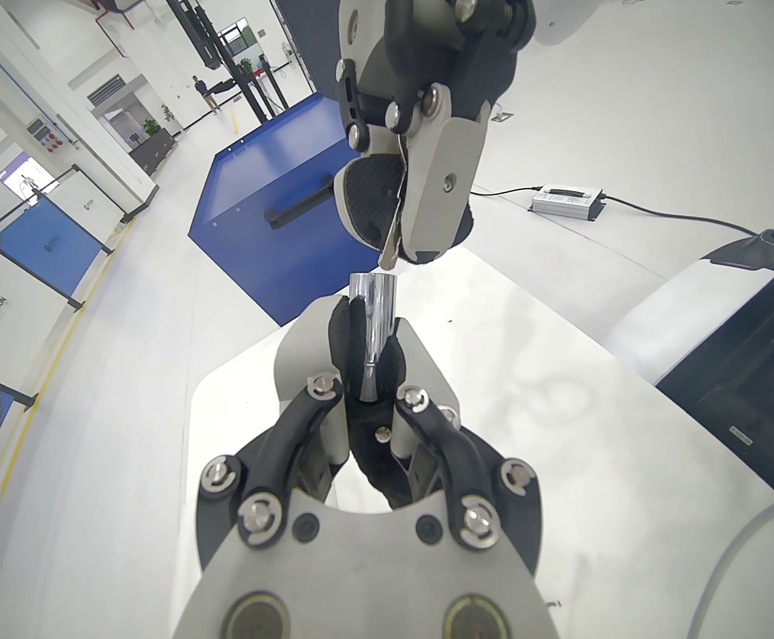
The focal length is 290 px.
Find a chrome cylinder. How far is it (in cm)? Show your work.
Position in the image: (372, 314)
Edges: (372, 272), (372, 401)
Span in the image = 401 - 272 = 129 px
Actual span ~ 4.9 cm
Distance from the camera = focal length * actual span / span in the image = 290 * 4.9 / 129 = 11.0 cm
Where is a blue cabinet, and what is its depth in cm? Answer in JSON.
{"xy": [266, 224], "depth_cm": 52.5}
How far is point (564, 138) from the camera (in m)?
1.637
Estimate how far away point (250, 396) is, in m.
0.505
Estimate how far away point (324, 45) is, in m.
2.962
